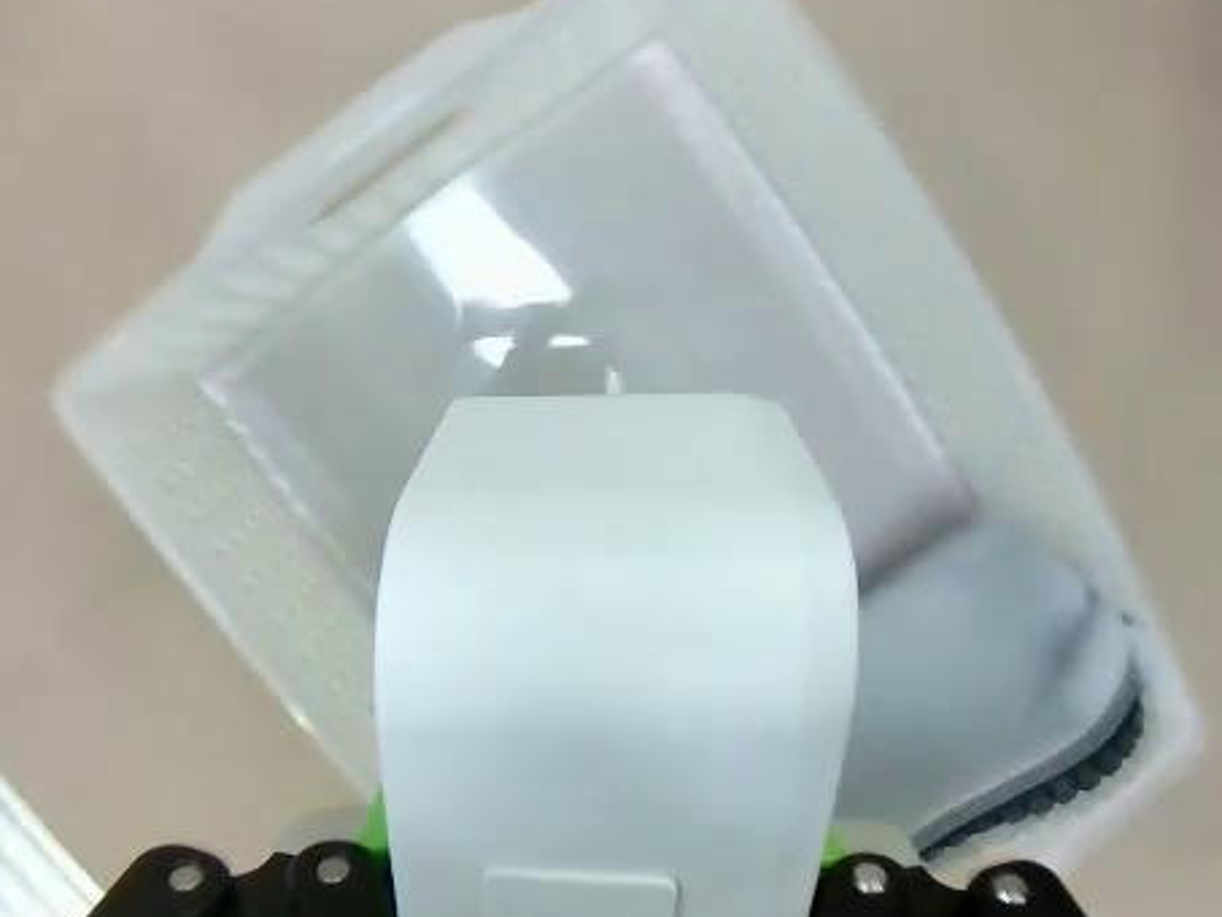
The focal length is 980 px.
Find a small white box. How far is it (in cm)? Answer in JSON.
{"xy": [619, 654], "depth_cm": 8.3}
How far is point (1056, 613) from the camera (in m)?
0.244
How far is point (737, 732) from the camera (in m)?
0.083
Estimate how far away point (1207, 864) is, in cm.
34.2
